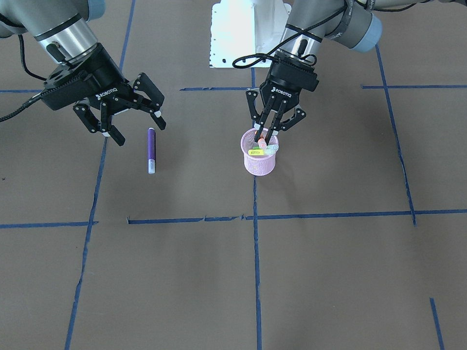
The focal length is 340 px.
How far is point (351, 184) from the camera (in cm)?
88.3
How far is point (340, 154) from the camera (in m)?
0.920
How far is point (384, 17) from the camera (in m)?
1.139
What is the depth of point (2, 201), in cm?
82.5
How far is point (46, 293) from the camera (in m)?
0.745
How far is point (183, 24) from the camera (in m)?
1.087
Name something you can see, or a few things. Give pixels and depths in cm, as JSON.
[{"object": "purple highlighter pen", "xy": [152, 144], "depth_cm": 89.5}]
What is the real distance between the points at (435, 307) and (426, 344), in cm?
8.5
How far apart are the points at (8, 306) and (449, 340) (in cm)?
96.9
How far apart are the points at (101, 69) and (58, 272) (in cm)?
50.2
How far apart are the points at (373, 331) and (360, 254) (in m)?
0.168
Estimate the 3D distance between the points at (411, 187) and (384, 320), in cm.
34.2
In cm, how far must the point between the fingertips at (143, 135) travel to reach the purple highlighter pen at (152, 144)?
26.1
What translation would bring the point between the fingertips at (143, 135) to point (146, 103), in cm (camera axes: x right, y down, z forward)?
1.8, -5.4, -3.4
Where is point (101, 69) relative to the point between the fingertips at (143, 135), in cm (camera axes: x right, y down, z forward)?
-2.2, -9.2, -11.2
